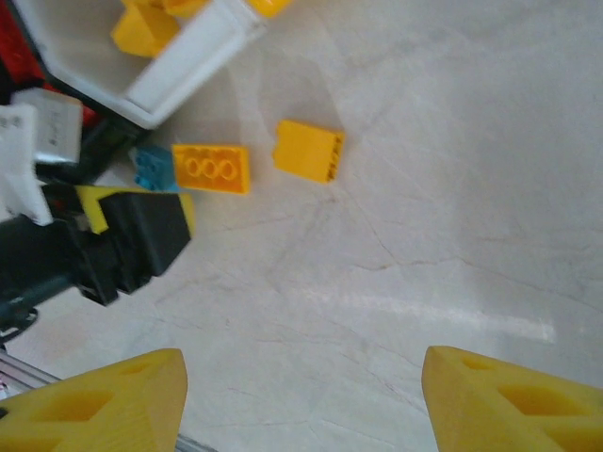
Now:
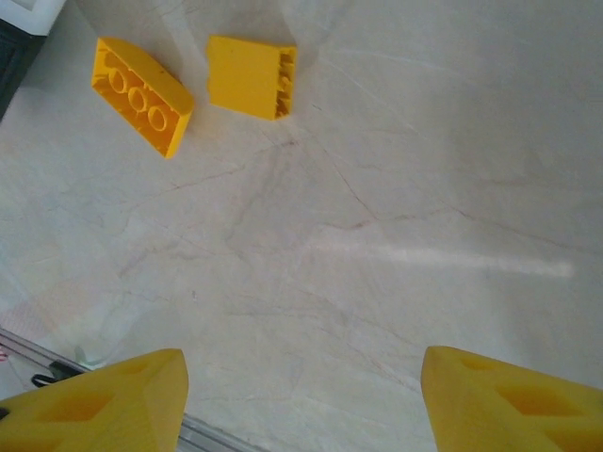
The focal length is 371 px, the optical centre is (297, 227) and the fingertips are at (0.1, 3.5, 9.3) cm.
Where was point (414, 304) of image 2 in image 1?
[424, 334]
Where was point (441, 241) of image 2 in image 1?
[447, 282]
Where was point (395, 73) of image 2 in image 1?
[417, 158]
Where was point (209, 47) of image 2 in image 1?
[278, 128]
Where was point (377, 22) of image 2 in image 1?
[406, 122]
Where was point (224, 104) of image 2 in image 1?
[284, 168]
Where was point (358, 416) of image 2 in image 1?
[369, 437]
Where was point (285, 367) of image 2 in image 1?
[306, 391]
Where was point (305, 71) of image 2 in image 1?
[349, 150]
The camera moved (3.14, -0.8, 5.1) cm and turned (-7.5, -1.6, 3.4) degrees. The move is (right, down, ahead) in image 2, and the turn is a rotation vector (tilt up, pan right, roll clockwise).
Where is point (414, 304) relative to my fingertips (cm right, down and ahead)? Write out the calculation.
Match in image 1: (424, 334)
Lens distortion: small
With the camera's turn undone = (424, 334) rotated by (7.5, 1.6, -3.4) degrees = (437, 276)
Parallax in y = 276 - 304 = -28 px
Pixels from centre = 276 - 227 = 49 px
Depth = (focal length * move down - pixels from centre * move ahead) / parallax = (371 * (-0.8) - 49 * 5.1) / (-28) = (-296.8 - 249.9) / (-28) = -546.7 / (-28) = 19.5 cm
Right of the camera = (x - centre x) * depth / focal length = (414 - 297) * 19.5 / 371 = 6.1 cm
Down from the camera = (y - centre y) * depth / focal length = (304 - 227) * 19.5 / 371 = 4.0 cm
Offset = (right, down, depth) - fingertips = (6.1, 4.0, 19.5) - (0.1, 3.5, 9.3) = (6.0, 0.5, 10.2) cm
Between the fingers? no
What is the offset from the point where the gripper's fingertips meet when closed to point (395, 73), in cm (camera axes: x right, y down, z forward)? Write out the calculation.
Match in image 1: (417, 158)
Lens distortion: small
With the camera's turn undone = (417, 158) rotated by (7.5, 1.6, -3.4) degrees = (427, 98)
Parallax in x = 427 - 395 = 32 px
Pixels from centre = 427 - 297 = 130 px
Depth = (focal length * move right - pixels from centre * move ahead) / parallax = (371 * 3.14 - 130 * 5.1) / 32 = (1164.94 - 663) / 32 = 501.94 / 32 = 15.7 cm
Right of the camera = (x - centre x) * depth / focal length = (395 - 297) * 15.7 / 371 = 4.1 cm
Down from the camera = (y - centre y) * depth / focal length = (73 - 227) * 15.7 / 371 = -6.5 cm
Offset = (right, down, depth) - fingertips = (4.1, -6.5, 15.7) - (0.1, 3.5, 9.3) = (4.0, -10.0, 6.4) cm
Between the fingers? no
